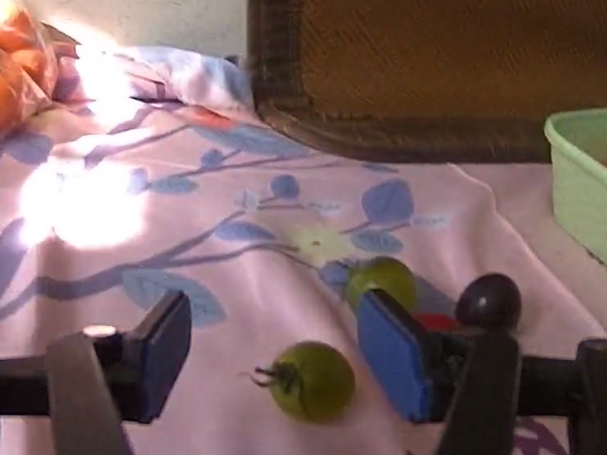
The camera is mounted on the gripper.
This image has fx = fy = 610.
**Question:** In pixel coordinates where y counts downward from the top row, which of the dark plum or the green tomato located at column 314, row 381 has the smaller y value?
**Answer:** The dark plum.

**Question:** If one person said the dark plum is left of the green tomato located at column 314, row 381 and another said the green tomato located at column 314, row 381 is left of the dark plum, which claim would be right, the second claim or the first claim?
**Answer:** The second claim.

**Question:** Rotate this picture by 180°. Which side is the green tomato located at column 314, row 381 on relative to the dark plum, left or right?
**Answer:** Right.

